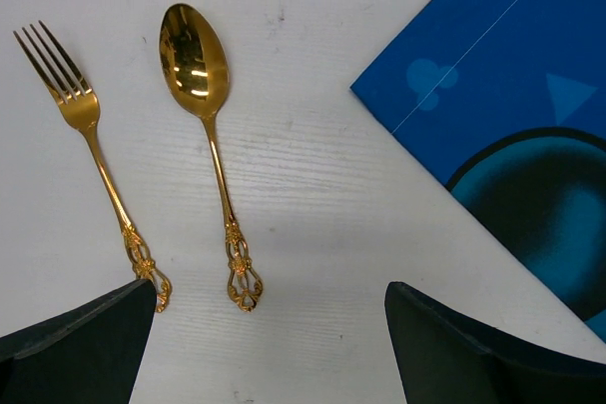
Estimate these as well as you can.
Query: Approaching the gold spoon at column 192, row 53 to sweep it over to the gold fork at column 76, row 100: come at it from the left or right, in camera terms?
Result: right
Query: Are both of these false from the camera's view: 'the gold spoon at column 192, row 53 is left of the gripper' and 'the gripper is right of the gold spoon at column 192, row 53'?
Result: no
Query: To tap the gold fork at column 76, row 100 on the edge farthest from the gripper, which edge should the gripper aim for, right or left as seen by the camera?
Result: left
